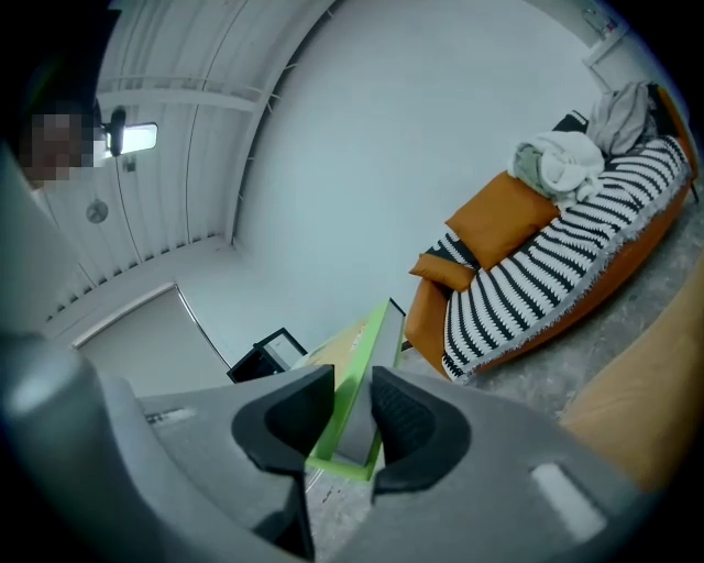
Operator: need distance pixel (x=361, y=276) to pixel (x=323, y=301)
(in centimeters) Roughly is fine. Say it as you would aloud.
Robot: Sixty centimetres.
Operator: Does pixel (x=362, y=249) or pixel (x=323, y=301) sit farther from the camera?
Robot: Pixel (x=323, y=301).
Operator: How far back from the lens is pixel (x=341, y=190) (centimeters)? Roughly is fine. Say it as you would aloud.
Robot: One hundred twenty-two centimetres.
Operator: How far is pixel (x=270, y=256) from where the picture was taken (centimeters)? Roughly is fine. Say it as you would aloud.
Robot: One hundred ninety-eight centimetres.
